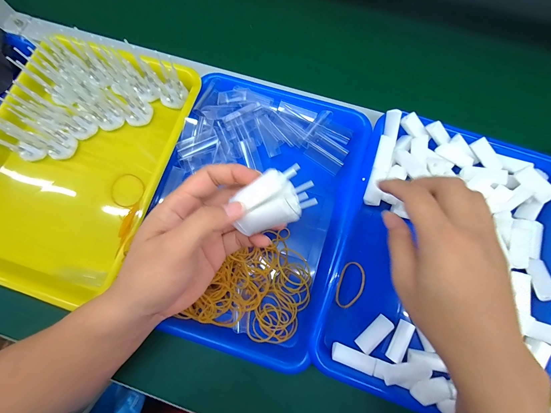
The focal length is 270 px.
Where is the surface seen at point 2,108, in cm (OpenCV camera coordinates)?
(-36.9, -13.4, 36.0)

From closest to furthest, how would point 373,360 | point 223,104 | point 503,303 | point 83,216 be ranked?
point 503,303 → point 373,360 → point 223,104 → point 83,216

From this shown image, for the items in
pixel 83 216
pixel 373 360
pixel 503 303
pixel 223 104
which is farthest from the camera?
pixel 83 216

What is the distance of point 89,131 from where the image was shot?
1.198 feet

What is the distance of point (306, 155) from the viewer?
1.211 feet

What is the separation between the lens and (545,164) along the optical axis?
33.1 centimetres

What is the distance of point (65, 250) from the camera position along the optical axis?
1.410ft

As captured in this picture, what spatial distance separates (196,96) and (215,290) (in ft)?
0.83

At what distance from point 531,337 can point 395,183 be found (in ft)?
0.73

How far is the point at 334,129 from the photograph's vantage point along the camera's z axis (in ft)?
1.18

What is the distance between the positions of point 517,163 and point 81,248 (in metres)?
0.65

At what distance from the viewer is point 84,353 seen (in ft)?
0.74

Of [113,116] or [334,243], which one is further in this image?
[113,116]

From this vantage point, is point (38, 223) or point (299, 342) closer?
point (299, 342)

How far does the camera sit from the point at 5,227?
1.228 ft

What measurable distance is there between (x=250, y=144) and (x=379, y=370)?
310 mm

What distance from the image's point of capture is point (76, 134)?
0.36 metres

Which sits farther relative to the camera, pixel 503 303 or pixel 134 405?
pixel 134 405

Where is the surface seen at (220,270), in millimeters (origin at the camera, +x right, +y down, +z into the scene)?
(-63, 74, 306)

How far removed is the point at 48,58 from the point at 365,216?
0.48 m

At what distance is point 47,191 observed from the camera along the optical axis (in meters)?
0.40

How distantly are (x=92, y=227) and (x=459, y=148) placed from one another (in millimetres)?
565

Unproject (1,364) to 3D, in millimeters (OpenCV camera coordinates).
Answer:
(-258, 149, 250)
